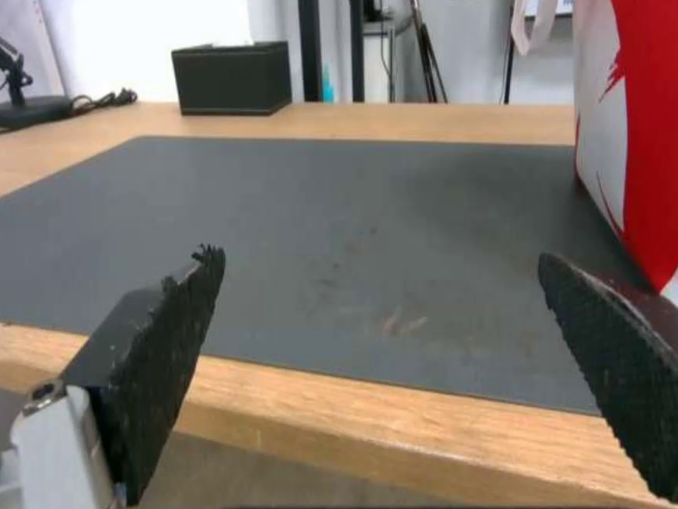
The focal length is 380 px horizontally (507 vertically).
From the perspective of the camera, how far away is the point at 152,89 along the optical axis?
3.082 ft

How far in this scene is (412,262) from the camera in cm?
30.9

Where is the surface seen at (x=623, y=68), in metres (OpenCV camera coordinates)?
(0.176, -0.087, 0.226)

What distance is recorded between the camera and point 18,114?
0.780m

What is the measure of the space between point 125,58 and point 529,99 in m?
2.595

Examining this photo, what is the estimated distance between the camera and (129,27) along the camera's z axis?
0.901 metres

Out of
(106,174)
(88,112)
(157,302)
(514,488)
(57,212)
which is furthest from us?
(88,112)

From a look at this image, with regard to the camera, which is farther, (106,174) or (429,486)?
(106,174)

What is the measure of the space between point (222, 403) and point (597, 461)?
198 millimetres

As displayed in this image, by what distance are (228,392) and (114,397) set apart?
6.38 inches

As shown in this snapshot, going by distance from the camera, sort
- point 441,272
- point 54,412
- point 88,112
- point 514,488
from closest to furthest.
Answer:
point 54,412
point 514,488
point 441,272
point 88,112

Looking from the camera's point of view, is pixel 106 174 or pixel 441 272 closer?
pixel 441 272

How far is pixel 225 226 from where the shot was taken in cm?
38.2

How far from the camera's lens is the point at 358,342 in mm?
245

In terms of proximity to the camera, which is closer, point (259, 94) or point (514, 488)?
point (514, 488)

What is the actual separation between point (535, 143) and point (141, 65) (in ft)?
2.905

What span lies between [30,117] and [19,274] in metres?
0.604

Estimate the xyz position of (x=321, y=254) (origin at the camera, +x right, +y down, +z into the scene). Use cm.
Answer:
(-1.5, -0.1, 32.8)

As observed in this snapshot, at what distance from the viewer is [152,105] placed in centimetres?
89.6

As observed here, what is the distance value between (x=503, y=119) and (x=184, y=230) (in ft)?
1.707

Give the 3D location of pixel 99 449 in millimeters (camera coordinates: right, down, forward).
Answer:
(-43, 26, 69)

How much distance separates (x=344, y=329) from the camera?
25.5 centimetres

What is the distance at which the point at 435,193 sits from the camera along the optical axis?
0.410 meters
